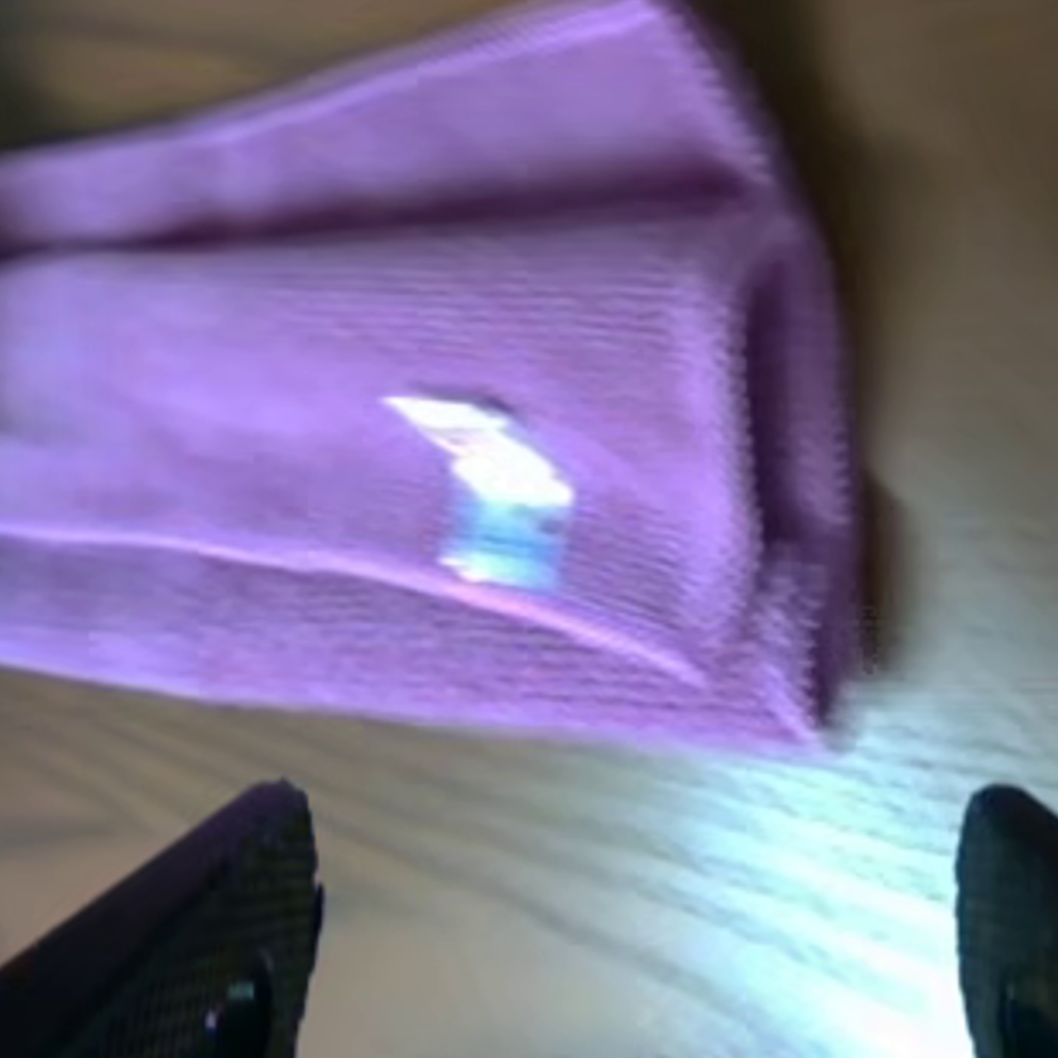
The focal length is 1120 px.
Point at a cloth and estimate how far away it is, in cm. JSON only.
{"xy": [487, 227], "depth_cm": 18.6}
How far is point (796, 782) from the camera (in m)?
0.18
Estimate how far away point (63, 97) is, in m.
0.28
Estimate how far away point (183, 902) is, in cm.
7.0
